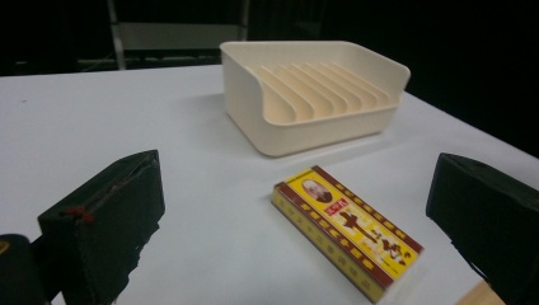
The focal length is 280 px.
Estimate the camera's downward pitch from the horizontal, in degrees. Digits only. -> 36
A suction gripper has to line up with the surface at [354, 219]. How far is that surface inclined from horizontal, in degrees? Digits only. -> 1
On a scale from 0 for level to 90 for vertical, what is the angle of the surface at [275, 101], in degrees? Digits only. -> 81
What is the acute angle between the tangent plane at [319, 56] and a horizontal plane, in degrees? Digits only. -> 77
